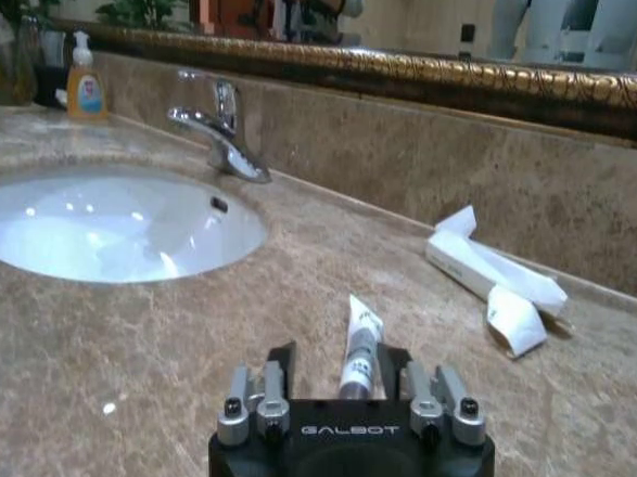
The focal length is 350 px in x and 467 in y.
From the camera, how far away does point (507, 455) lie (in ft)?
0.692

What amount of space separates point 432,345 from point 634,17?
0.929m

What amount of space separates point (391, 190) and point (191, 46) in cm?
53.1

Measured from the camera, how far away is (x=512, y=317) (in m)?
0.306

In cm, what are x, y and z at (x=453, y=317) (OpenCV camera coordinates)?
(12.7, 5.6, 33.1)

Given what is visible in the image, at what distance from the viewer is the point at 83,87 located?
914 mm

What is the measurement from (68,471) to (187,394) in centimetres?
6.7

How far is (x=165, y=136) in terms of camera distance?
903 mm

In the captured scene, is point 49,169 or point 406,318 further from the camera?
point 49,169

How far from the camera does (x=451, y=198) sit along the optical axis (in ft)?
1.649

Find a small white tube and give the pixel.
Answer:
(358, 346)

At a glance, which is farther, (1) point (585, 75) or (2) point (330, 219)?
(2) point (330, 219)

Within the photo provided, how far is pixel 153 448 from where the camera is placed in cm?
19.3

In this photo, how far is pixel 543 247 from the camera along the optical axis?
44.2 cm

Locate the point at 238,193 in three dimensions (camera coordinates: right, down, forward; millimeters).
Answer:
(-134, -56, 589)

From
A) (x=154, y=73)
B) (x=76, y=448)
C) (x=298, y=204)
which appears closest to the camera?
(x=76, y=448)

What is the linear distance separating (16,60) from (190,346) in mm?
1040

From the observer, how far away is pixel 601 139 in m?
0.397
